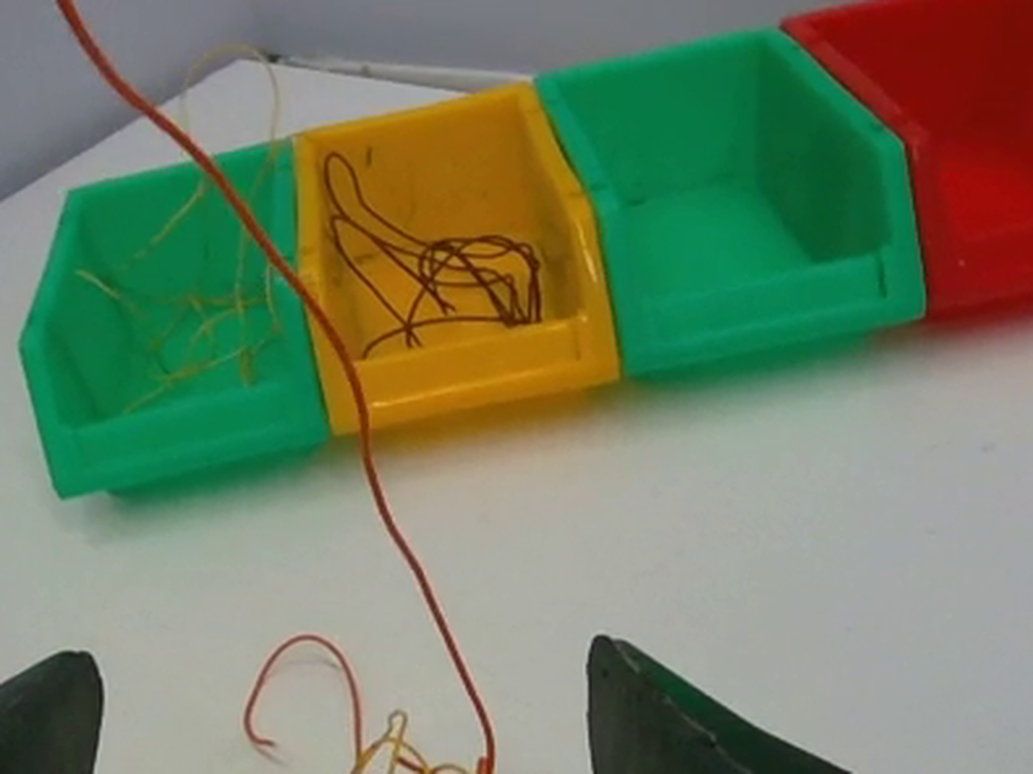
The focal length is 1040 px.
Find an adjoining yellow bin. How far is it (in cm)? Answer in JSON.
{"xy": [451, 254], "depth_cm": 52.9}
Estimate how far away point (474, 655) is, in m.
0.364
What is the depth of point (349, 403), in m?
0.419
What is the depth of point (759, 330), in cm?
40.5
